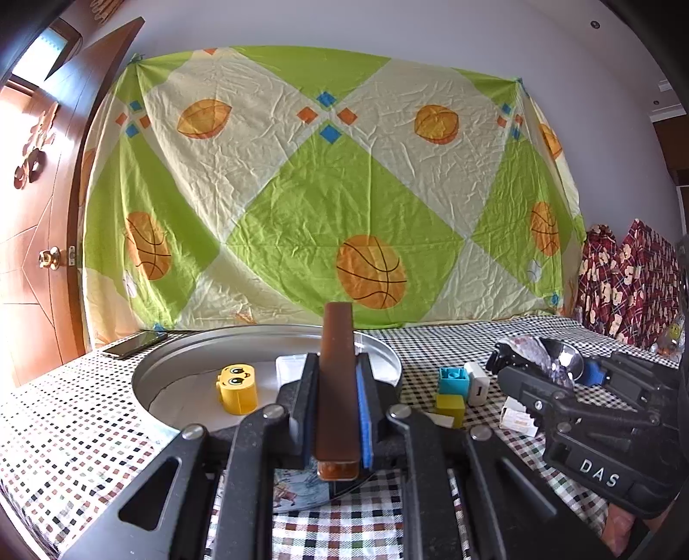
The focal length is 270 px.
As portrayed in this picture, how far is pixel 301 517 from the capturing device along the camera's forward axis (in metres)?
0.125

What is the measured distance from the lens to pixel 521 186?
0.563m

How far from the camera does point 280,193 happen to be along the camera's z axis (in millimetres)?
509

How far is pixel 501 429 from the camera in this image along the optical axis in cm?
19.9

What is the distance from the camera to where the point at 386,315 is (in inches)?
23.01

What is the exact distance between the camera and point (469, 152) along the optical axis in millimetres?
541

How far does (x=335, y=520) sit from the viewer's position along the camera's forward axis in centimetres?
12.4

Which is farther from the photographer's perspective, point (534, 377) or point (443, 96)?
point (443, 96)

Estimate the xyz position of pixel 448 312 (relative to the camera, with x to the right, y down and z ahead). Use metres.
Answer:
(0.270, 0.042, 0.597)

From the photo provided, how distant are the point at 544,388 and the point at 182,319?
61.9 centimetres

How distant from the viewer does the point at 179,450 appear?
0.054 m

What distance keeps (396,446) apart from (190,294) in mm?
577

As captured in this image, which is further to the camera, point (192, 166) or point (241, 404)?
point (192, 166)

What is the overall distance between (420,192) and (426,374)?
398 mm

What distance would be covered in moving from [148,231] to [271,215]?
0.993ft

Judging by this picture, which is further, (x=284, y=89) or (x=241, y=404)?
(x=284, y=89)

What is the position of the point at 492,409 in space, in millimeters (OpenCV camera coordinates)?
(176, 130, 240)

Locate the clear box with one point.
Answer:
(291, 366)

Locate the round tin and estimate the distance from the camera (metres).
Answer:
(172, 366), 0.267 metres
